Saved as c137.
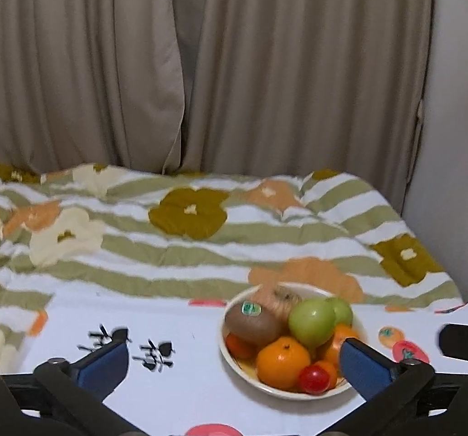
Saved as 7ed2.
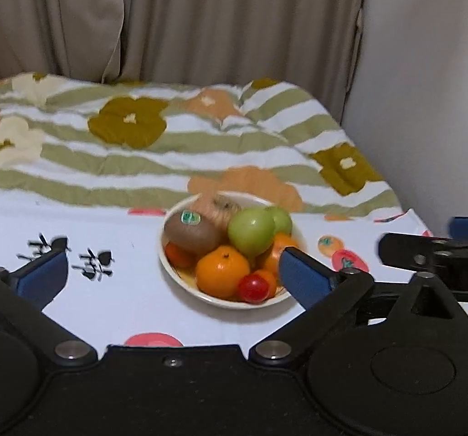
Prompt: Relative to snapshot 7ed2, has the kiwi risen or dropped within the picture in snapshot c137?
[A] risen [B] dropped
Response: [B] dropped

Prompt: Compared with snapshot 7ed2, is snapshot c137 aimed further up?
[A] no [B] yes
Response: [B] yes

